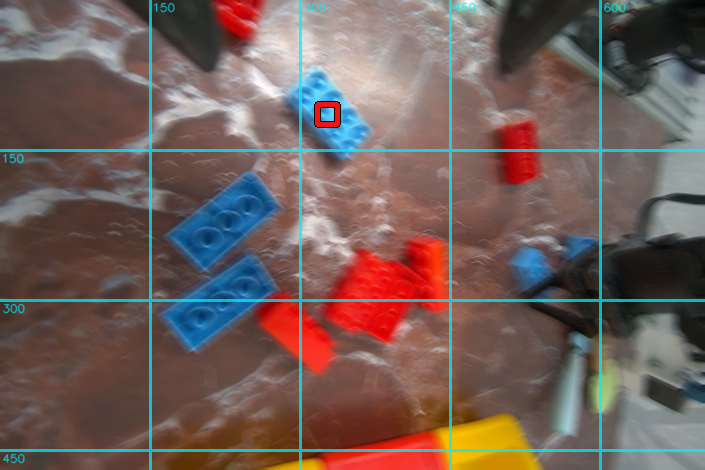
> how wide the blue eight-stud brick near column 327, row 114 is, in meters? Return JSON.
{"result_m": 0.036}
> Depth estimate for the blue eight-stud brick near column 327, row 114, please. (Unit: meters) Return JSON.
{"result_m": 0.217}
